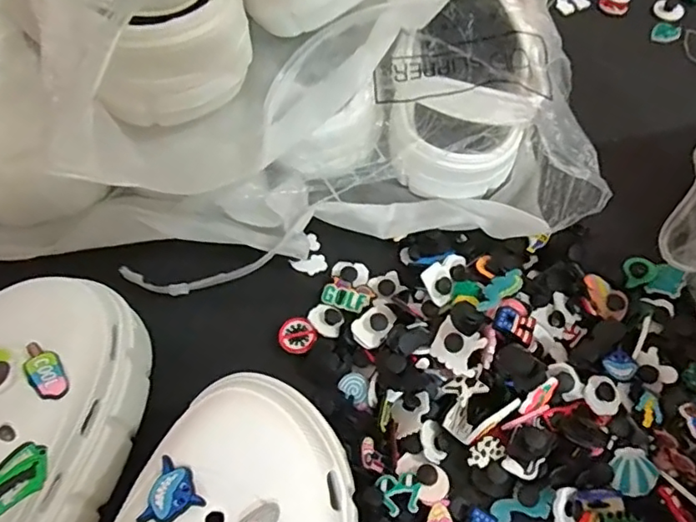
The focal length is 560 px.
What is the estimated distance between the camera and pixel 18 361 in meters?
0.271

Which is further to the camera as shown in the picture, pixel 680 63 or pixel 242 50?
pixel 680 63

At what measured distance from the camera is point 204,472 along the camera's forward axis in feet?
0.824

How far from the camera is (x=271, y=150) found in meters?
0.339

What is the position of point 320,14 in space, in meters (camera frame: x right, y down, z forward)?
(-0.017, -0.146, 0.334)

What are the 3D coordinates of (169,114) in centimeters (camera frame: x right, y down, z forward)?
(-10.1, -8.3, 31.9)

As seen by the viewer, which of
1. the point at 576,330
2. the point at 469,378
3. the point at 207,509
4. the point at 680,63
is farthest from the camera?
the point at 680,63

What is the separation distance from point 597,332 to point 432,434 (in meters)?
0.127

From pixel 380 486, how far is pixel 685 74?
43.9 cm

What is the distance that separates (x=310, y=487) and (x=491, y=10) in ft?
1.003

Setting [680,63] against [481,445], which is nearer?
[481,445]

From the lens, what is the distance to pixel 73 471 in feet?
0.915

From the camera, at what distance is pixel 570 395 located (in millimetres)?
343

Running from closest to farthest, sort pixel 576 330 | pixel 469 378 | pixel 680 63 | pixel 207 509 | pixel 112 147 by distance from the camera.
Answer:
pixel 207 509 → pixel 112 147 → pixel 469 378 → pixel 576 330 → pixel 680 63

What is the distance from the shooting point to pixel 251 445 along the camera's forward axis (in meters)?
0.257

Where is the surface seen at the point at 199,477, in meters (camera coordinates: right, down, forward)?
(-0.066, 0.096, 0.250)

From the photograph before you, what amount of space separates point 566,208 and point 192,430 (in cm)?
26.6

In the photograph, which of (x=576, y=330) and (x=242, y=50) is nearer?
(x=242, y=50)

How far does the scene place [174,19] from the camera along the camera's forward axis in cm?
28.5

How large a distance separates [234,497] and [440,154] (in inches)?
8.71

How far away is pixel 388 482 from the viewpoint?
319mm

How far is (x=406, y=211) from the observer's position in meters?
0.401

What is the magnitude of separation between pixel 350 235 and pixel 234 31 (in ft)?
0.522
